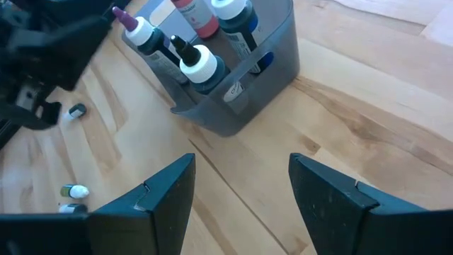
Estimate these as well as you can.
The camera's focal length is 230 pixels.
How much approach distance remains between the fingertips and the white cap at (199, 73) in metres? A rough figure will do.
=> 0.08 m.
How far must the end effector travel sideways and vertically to aim directly at the white cap at (199, 73) in metres? A rough figure will do.
=> 0.03 m left, 0.03 m up.
